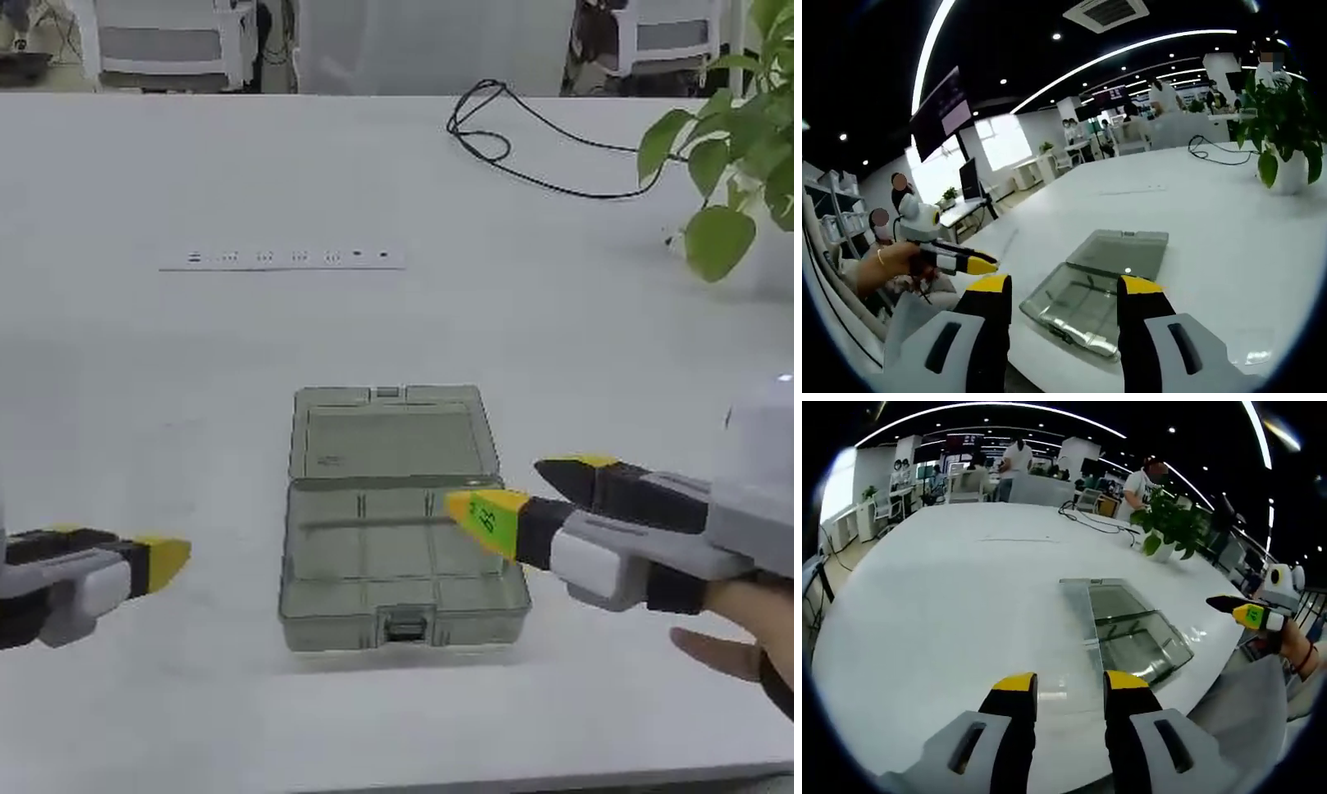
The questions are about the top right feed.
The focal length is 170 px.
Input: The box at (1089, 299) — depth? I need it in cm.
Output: ~24.2 cm
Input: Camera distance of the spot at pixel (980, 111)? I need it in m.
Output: ~4.355 m
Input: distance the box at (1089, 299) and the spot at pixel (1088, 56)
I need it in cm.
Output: ~472.8 cm
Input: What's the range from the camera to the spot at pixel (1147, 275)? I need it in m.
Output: ~0.204 m
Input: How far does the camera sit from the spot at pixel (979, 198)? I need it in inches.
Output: ~33.7 in
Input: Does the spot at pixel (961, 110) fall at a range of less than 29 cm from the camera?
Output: no
